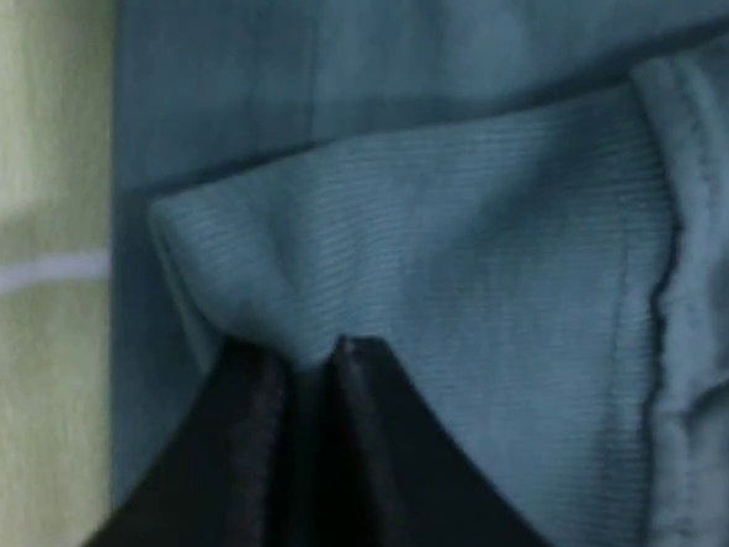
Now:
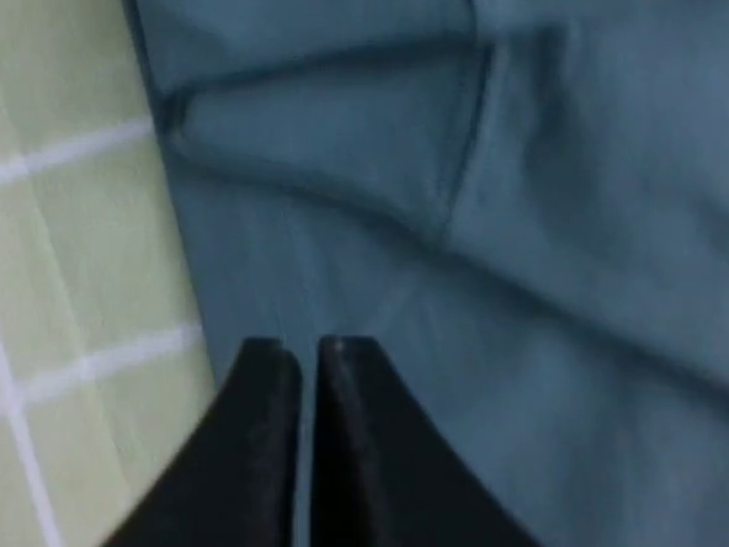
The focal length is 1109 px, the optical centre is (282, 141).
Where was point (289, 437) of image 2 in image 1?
on the gripper
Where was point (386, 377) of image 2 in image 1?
on the gripper
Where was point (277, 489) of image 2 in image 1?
on the gripper
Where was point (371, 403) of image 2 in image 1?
on the gripper
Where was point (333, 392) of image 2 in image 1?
on the gripper
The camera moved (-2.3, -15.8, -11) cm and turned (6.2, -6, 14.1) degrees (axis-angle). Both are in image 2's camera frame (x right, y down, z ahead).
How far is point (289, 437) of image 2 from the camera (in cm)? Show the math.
In image 1: it moves with the camera, so can't triangulate
Estimated depth ≈ 9.3 cm
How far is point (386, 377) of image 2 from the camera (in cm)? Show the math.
In image 1: it moves with the camera, so can't triangulate
Estimated depth ≈ 10.4 cm
